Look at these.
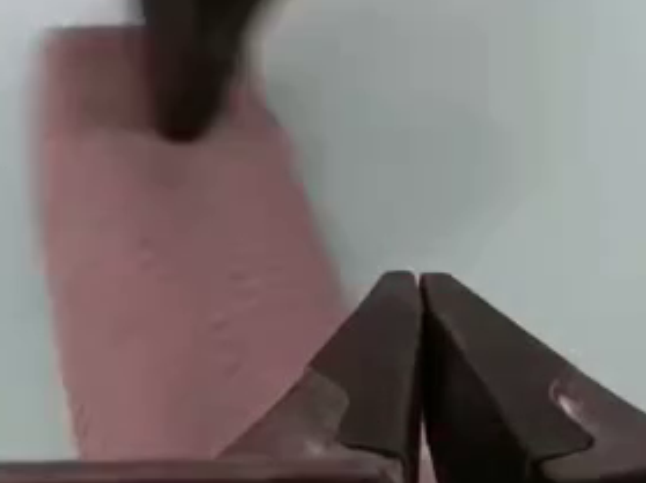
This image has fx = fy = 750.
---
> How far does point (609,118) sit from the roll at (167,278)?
17.8 centimeters
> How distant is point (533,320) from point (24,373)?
16.6 centimeters
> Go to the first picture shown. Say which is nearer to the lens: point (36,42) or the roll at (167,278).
the roll at (167,278)
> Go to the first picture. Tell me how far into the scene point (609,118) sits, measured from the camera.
28.5 centimeters
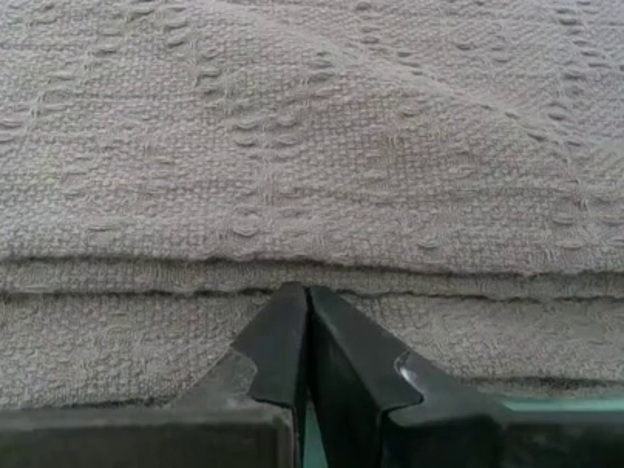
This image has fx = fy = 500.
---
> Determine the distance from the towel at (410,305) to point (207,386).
6.3 centimeters
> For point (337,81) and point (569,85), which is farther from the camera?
point (569,85)
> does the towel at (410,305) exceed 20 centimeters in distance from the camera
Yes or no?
no
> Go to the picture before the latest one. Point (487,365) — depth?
7.6 centimeters
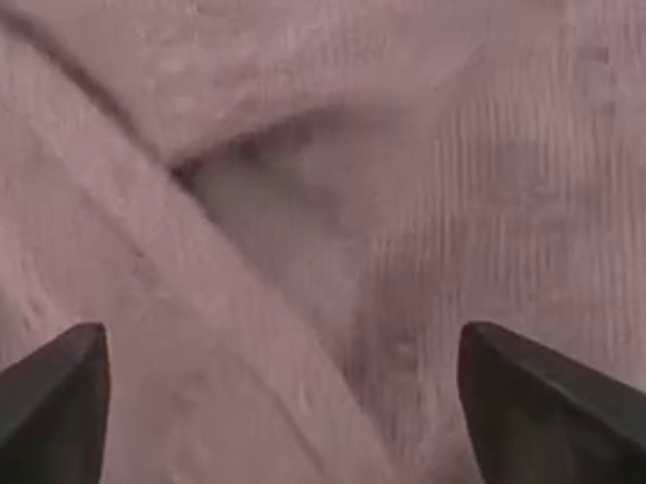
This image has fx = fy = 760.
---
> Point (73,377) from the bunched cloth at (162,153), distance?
6.4 centimeters
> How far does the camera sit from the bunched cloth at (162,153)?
13.9 centimeters
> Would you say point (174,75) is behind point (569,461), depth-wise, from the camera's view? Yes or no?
yes
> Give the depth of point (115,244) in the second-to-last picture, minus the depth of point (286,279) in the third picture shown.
-5.0 centimeters
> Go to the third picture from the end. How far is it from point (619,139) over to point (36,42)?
24.4 centimeters
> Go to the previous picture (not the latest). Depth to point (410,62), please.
14.9 centimeters
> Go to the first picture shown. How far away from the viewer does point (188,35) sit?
22.7 centimeters
